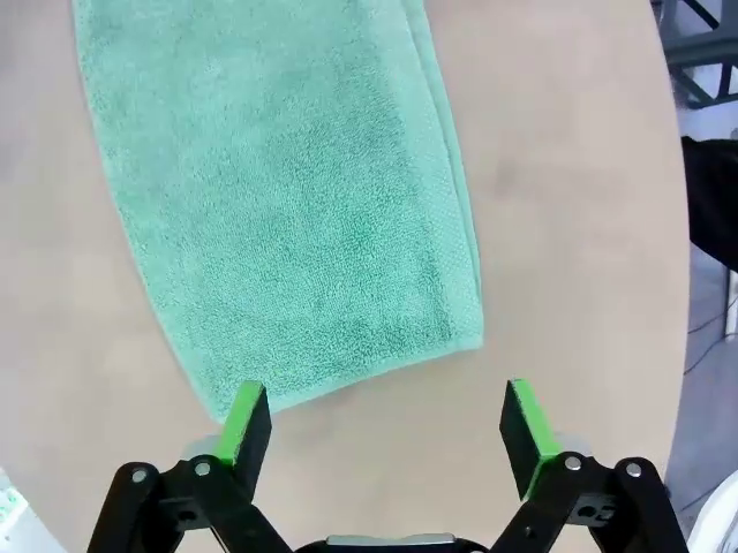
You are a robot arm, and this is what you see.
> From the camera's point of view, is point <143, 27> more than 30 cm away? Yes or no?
No.
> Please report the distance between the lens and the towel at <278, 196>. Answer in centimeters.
20.7 cm.
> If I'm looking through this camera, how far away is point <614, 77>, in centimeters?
20.2 cm.
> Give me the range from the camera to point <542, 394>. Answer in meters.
0.257 m.
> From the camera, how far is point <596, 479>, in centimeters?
9.0 cm.
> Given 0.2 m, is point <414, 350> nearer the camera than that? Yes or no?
No.
